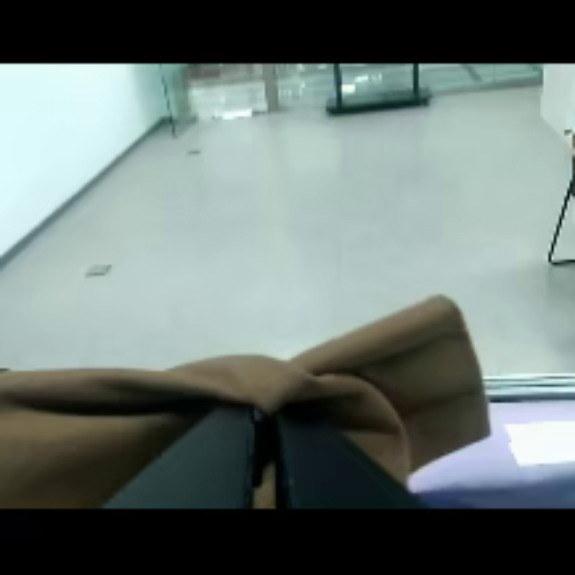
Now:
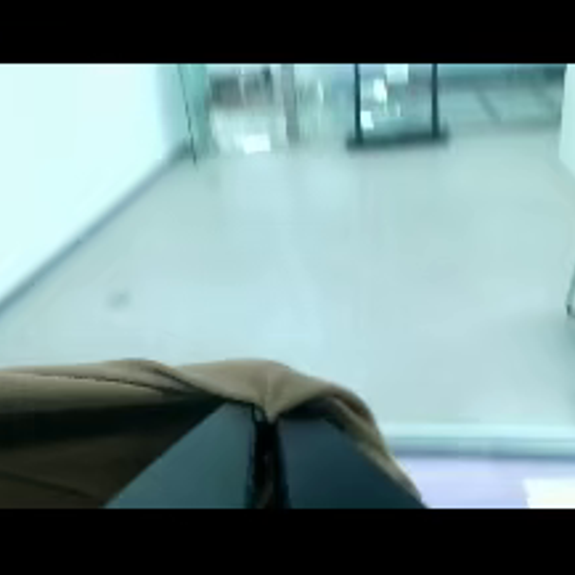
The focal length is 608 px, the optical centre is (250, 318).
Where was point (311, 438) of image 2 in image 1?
on the gripper
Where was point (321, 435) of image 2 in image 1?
on the gripper
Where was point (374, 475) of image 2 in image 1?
on the gripper
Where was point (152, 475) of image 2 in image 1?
on the gripper
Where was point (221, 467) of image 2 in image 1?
on the gripper
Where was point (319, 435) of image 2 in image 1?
on the gripper
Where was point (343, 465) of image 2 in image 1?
on the gripper
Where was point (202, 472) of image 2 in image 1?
on the gripper
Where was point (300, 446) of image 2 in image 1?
on the gripper
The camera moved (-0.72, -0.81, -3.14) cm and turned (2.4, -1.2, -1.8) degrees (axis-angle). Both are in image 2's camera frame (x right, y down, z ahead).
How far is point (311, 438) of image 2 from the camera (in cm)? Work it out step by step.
Match in image 1: it moves with the camera, so can't triangulate
Depth ≈ 14.9 cm
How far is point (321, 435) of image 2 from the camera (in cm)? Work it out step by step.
Match in image 1: it moves with the camera, so can't triangulate
Depth ≈ 15.1 cm
